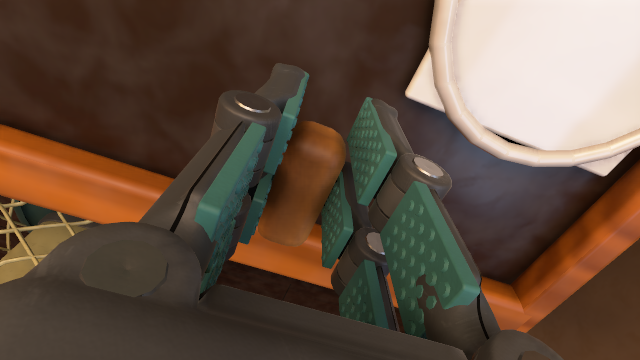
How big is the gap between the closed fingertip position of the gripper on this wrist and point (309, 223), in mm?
28

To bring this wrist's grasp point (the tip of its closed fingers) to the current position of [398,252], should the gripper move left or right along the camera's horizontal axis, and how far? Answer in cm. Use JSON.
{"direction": "right", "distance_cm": 2.1}

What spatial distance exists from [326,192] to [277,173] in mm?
20

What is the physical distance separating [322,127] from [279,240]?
5.1 cm

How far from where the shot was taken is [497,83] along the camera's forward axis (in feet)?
0.844

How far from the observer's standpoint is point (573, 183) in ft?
1.048

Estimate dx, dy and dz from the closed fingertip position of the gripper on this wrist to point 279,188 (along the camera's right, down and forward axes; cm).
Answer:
(-1.3, 1.1, 0.2)

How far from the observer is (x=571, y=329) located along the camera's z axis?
1.024 meters

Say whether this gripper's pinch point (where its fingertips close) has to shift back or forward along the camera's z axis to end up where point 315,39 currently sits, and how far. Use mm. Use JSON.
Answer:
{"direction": "forward", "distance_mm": 128}

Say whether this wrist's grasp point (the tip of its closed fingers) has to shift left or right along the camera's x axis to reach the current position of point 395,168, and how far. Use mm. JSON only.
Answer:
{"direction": "right", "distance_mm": 23}

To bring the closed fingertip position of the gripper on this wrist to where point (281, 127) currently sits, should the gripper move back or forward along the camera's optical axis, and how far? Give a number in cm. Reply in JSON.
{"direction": "back", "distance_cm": 3.7}

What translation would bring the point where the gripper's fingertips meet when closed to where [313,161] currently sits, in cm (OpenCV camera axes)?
(0.0, 0.1, -0.6)

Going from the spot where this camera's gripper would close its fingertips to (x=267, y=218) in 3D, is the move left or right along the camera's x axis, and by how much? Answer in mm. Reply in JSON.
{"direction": "left", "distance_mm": 19}

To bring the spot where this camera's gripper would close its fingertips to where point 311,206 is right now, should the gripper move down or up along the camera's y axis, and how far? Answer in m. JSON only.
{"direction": "down", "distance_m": 0.018}

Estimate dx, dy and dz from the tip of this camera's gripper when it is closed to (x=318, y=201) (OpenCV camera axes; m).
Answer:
(0.002, 0.016, 0.004)

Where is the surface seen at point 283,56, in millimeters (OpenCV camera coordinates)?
(-28, -96, 264)

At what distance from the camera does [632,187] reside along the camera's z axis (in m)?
0.296

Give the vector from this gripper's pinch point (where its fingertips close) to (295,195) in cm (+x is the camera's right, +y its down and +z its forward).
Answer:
(-0.7, 1.4, 0.2)

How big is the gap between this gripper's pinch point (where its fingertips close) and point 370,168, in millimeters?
33
